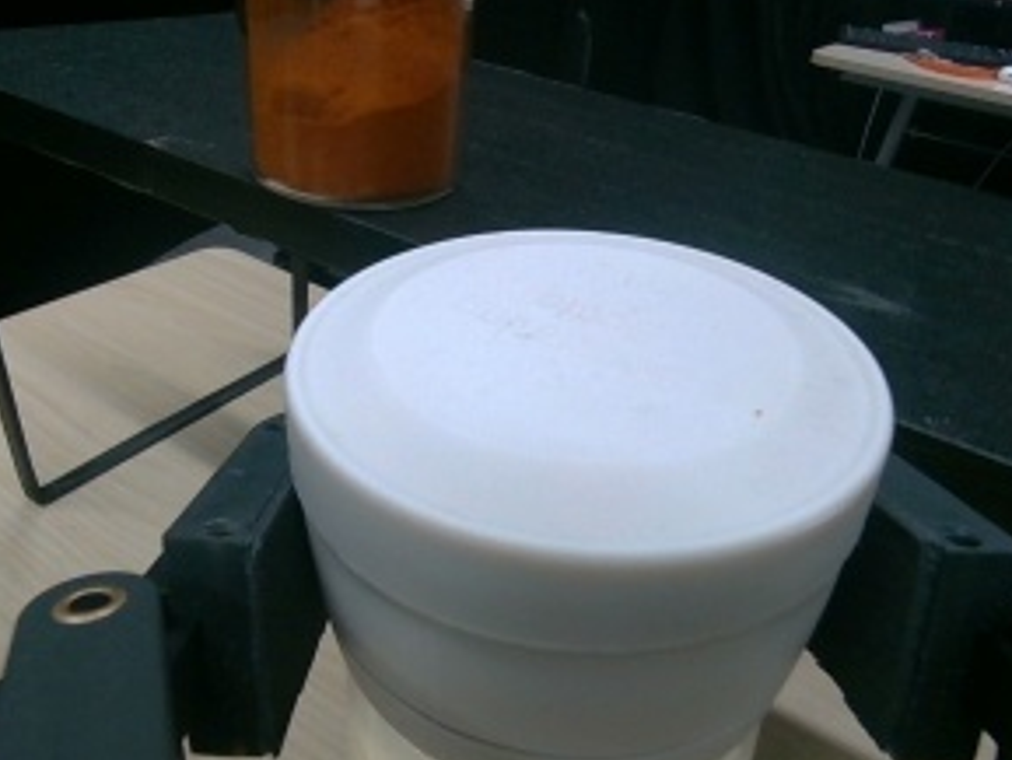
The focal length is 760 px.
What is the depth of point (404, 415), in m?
0.066
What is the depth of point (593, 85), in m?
1.798
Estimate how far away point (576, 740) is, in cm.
6.8
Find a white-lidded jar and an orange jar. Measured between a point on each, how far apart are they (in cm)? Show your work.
White-lidded jar: at (590, 415), depth ≈ 6.7 cm
Orange jar: at (355, 50), depth ≈ 17.1 cm
Offset across the image ≈ 9.0 cm
Depth offset = 17.1 - 6.7 = 10.4 cm
Total distance = √(offset across the image² + depth offset²) = √(9.0² + 10.4²) = 13.8 cm
